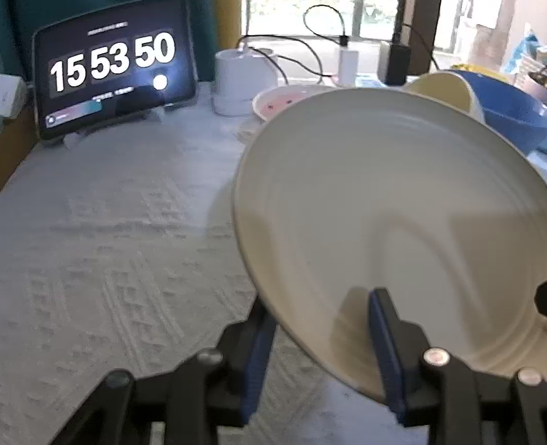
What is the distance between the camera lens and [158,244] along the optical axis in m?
0.243

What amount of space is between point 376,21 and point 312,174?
2119 mm

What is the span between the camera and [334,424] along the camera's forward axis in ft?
0.474

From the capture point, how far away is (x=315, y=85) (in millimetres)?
339

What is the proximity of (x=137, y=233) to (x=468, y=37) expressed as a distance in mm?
2367

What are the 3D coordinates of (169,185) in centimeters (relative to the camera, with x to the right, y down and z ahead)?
(-10.2, -3.6, 29.7)

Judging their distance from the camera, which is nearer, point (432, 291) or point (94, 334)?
point (432, 291)

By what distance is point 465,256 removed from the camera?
0.465 ft

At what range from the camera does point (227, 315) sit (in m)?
0.199

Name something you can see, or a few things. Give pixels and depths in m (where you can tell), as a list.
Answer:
- clock tablet (111, 66): 0.365 m
- pink plate (281, 100)
- cream plate (389, 215): 0.153 m

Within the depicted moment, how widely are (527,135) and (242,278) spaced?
12.08 inches

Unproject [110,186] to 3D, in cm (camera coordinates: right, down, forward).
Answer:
(-17.2, -3.6, 29.9)

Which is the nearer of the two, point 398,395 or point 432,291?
point 398,395

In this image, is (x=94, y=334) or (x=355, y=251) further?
(x=94, y=334)

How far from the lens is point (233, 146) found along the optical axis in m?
0.346

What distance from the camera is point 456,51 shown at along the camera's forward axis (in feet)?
5.852

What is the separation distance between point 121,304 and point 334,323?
0.528 feet

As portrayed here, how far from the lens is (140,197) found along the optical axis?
28.5cm
